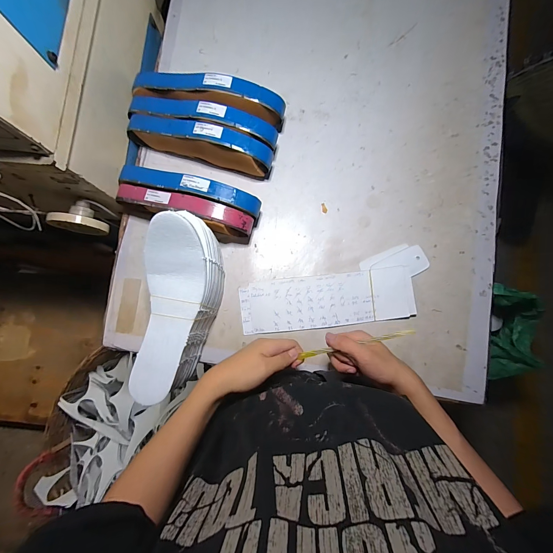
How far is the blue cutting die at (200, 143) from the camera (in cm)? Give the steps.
Edge pixels: (129, 121), (272, 162)
Actual size ≈ 27.5 cm
Apparent size = √((272 - 129)² + (162 - 121)²) = 149 px
Focal length ≈ 280 px
Distance = focal length × actual size / apparent size = 280 × 27.5 / 149 = 51.7 cm
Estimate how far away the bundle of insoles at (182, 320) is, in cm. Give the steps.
Edge pixels: (180, 211), (158, 403)
Actual size ≈ 30.9 cm
Apparent size = √((180 - 158)² + (403 - 211)²) = 193 px
Distance = focal length × actual size / apparent size = 280 × 30.9 / 193 = 44.8 cm
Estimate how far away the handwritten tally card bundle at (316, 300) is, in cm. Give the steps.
Edge pixels: (240, 312), (414, 294)
Actual size ≈ 32.3 cm
Apparent size = √((414 - 240)² + (312 - 294)²) = 175 px
Distance = focal length × actual size / apparent size = 280 × 32.3 / 175 = 51.7 cm
